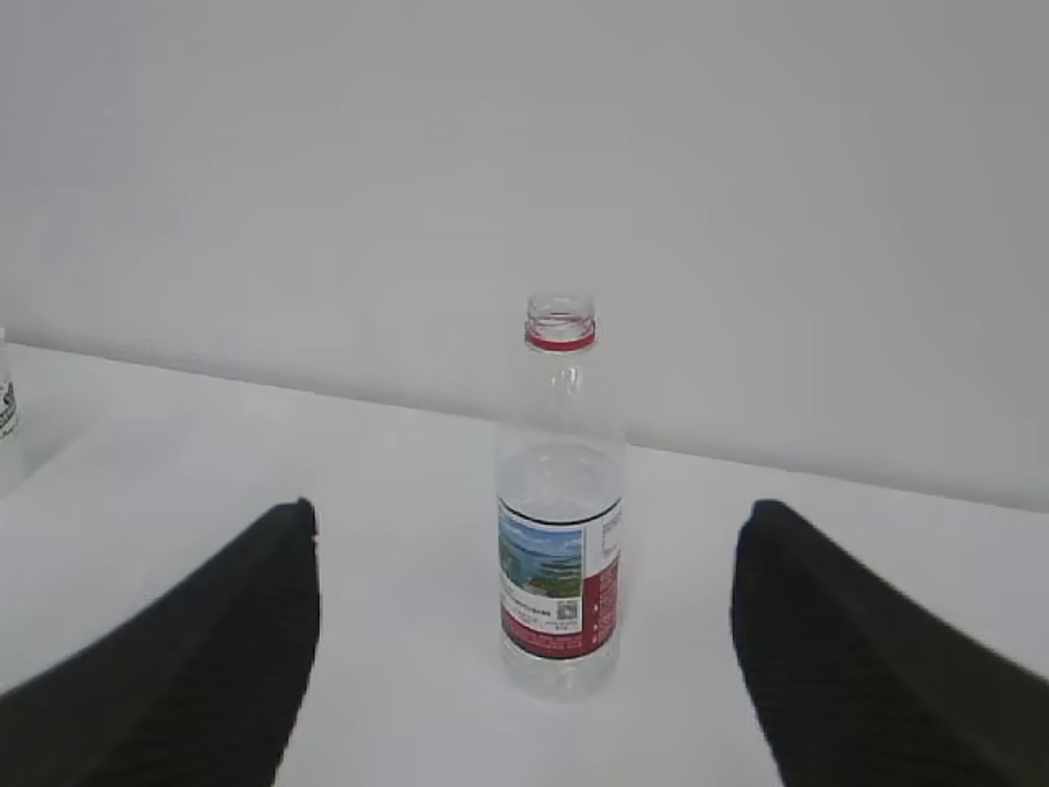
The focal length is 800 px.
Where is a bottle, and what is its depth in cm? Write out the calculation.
Location: (563, 446)
Endpoints: (499, 497), (620, 497)
Size in the image = 620 - 499 = 121 px
Real size ≈ 5.7 cm
Depth = focal length · real size / size in the image = 800 · 5.7 / 121 = 37.7 cm
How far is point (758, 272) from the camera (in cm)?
56.0
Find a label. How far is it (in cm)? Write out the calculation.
Location: (559, 574)
Endpoints: (503, 579), (617, 580)
Size in the image = √((617 - 503)² + (580 - 579)²) = 114 px
Real size ≈ 5.8 cm
Depth = focal length · real size / size in the image = 800 · 5.8 / 114 = 40.7 cm
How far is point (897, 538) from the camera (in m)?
0.542
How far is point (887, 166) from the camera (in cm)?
50.2
